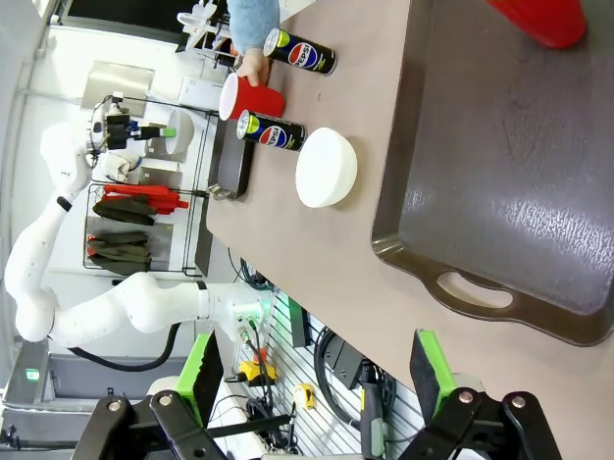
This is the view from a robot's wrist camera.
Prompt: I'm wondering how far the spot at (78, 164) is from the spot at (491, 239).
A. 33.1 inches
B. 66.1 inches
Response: A. 33.1 inches

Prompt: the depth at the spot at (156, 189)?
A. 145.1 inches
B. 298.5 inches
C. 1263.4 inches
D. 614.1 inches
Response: A. 145.1 inches

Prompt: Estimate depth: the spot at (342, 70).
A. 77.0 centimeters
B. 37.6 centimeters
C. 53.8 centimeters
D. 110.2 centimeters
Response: C. 53.8 centimeters

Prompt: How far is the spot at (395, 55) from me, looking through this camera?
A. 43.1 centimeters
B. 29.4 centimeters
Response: A. 43.1 centimeters

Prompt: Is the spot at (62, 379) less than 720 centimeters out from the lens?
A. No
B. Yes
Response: B. Yes

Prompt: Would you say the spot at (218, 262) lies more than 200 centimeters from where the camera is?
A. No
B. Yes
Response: B. Yes

